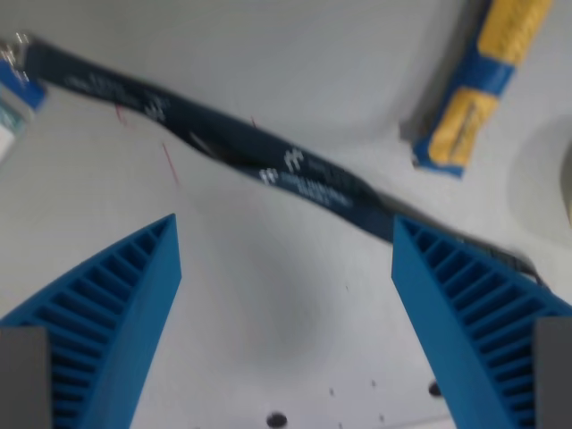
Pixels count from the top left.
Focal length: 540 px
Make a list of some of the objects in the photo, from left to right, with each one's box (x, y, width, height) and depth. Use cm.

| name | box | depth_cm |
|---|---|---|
| black lanyard strap | [4, 38, 539, 246] | 37.0 |
| yellow and blue tube | [414, 0, 138, 176] | 32.1 |

